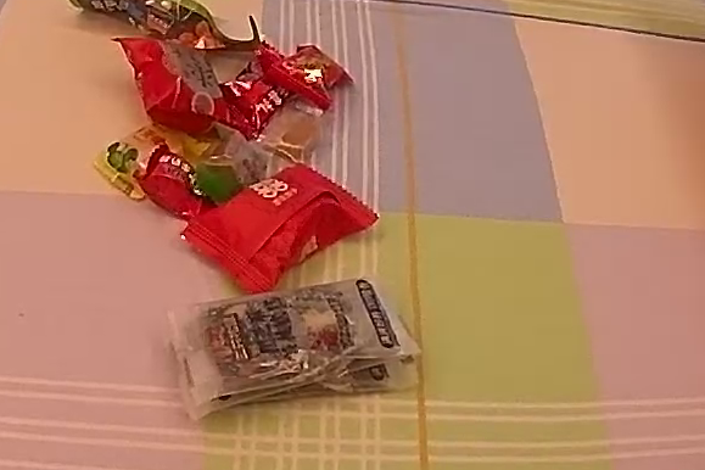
The range from the camera to the red foil snack packet at (291, 214) is 36 cm.
The true width of the red foil snack packet at (291, 214) is 4 cm.
The overall length of the red foil snack packet at (291, 214) works out to 6 cm.
